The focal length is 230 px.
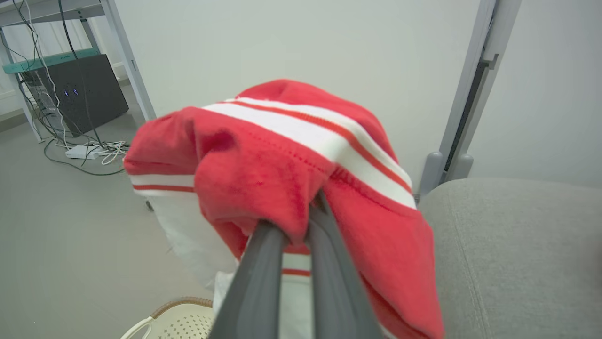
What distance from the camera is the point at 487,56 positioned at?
497 mm

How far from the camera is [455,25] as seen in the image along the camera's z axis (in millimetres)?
483

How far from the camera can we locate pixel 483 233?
28.3 cm

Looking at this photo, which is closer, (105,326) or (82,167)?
(105,326)

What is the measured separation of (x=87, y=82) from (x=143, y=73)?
136.3 centimetres

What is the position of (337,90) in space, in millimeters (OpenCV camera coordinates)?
(105, -211, 626)

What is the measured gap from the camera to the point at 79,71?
152.6 centimetres

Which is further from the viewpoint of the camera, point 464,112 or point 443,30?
point 464,112

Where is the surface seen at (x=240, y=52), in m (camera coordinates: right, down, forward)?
(-0.166, -0.321, 0.640)

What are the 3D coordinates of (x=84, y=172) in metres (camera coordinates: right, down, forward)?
(-1.093, 0.025, 1.131)

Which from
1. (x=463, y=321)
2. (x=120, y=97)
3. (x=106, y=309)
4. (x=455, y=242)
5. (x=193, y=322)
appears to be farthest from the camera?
(x=120, y=97)

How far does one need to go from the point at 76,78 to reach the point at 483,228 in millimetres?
2263

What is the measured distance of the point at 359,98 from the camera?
0.62 metres

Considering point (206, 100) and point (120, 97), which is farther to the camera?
point (120, 97)

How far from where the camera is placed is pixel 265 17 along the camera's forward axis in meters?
0.57

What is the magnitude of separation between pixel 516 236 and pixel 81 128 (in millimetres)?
2253

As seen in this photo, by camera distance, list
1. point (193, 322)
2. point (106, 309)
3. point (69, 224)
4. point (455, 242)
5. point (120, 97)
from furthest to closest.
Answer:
point (120, 97)
point (69, 224)
point (106, 309)
point (193, 322)
point (455, 242)

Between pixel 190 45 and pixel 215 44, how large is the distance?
0.282 feet

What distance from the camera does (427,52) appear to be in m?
0.53

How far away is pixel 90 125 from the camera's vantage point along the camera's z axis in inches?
64.28

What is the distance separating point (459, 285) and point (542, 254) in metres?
0.10

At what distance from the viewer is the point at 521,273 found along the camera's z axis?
22.8 centimetres

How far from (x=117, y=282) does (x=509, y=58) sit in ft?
3.74
